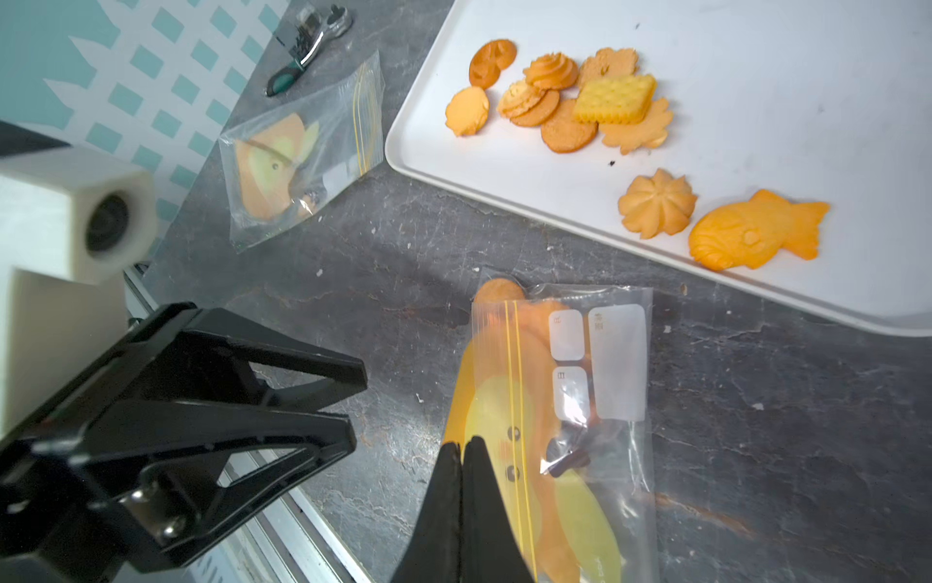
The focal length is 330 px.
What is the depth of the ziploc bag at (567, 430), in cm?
20.0
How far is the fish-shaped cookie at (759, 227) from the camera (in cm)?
17.5
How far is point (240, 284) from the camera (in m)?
0.387
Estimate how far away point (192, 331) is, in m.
0.143
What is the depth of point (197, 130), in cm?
55.0
